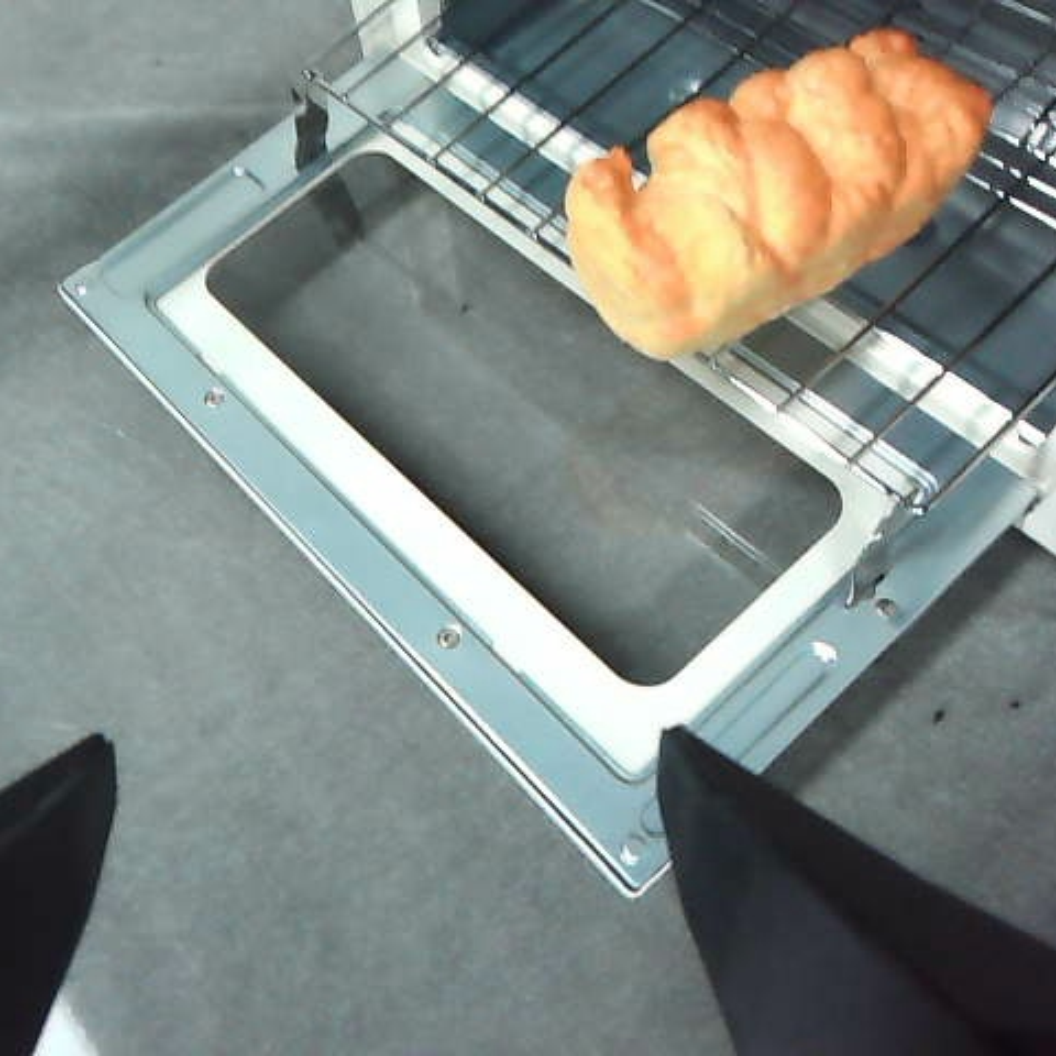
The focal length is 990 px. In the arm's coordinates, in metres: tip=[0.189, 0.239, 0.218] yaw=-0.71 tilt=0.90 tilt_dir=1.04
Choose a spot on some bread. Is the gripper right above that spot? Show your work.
Bread: pixel (786, 185)
Spot straight below the gripper: (522, 951)
Gap right in the picture ~ 0.083 m
Gap up in the picture ~ 0.158 m
Picture right, in the arm's axes = (cos(yaw), sin(yaw)) = (cos(-0.71), sin(-0.71)) = (0.758, -0.652)
Picture up, in the arm's axes = (-sin(yaw), cos(yaw)) = (0.652, 0.758)
Move = gap right * picture right + gap up * picture up = 0.083 * (0.758, -0.652) + 0.158 * (0.652, 0.758) = (0.166, 0.066) m
Goal = tip + move = (0.189, 0.239) + (0.166, 0.066) = (0.355, 0.305) m
Distance to move = sqrt(0.166**2 + 0.066**2) = 0.179 m
Lined up (within 0.02 m)? 0.179 >= 0.02, so no
